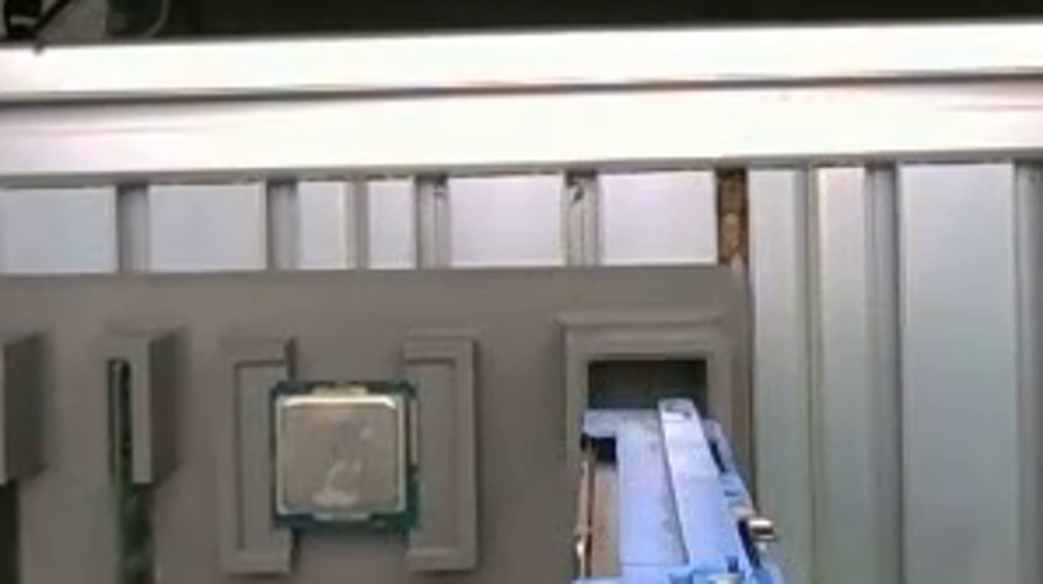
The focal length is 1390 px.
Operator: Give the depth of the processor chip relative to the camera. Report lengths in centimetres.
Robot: 34.7
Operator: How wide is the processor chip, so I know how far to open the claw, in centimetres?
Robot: 3.4
